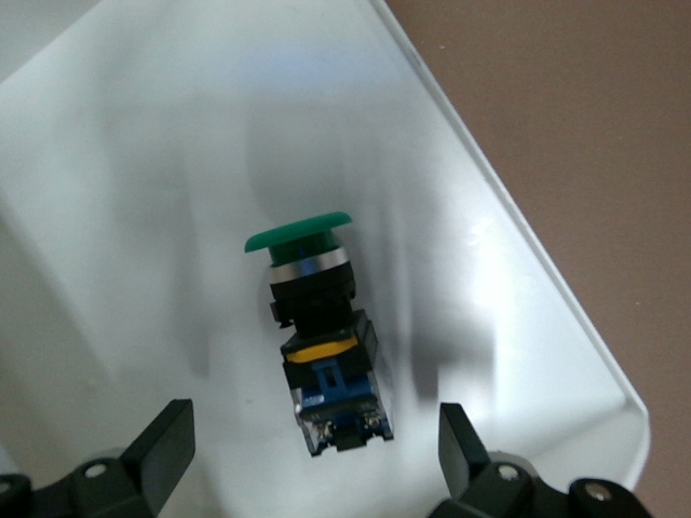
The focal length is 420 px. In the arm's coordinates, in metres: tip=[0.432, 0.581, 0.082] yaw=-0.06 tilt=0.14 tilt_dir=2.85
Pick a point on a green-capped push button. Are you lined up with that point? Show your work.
Green-capped push button: pixel (306, 237)
Going straight down, the gripper lands at: (320, 412)
Gap right in the image ≈ -0.001 m
Gap up in the image ≈ 0.069 m
Image right, in the arm's axes = (cos(yaw), sin(yaw)) = (cos(-0.06), sin(-0.06)) = (0.998, -0.060)
Image up, in the arm's axes = (-sin(yaw), cos(yaw)) = (0.060, 0.998)
Move = gap right · image right + gap up · image up = -0.001 · (0.998, -0.060) + 0.069 · (0.060, 0.998) = (0.003, 0.069) m
Target = tip + move = (0.432, 0.581) + (0.003, 0.069) = (0.435, 0.650) m
Length of the move = √(0.003² + 0.069²) = 0.069 m
Lined up (within 0.02 m)? 0.069 ≥ 0.02, so no
